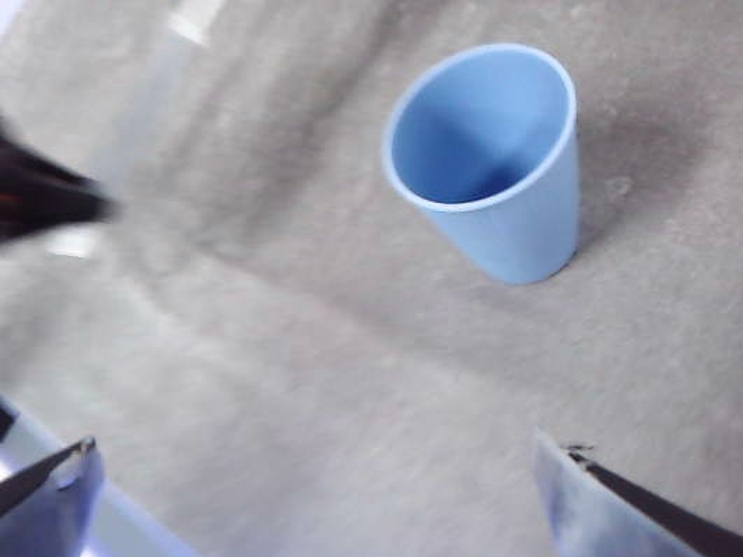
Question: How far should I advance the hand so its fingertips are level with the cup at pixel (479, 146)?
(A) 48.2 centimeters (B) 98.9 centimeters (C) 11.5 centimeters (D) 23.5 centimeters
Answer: (D) 23.5 centimeters

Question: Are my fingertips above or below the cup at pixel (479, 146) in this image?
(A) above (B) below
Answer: (B) below

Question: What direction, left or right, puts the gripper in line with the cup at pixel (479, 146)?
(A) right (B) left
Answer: (A) right

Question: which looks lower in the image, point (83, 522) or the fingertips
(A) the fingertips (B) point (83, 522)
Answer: (B) point (83, 522)

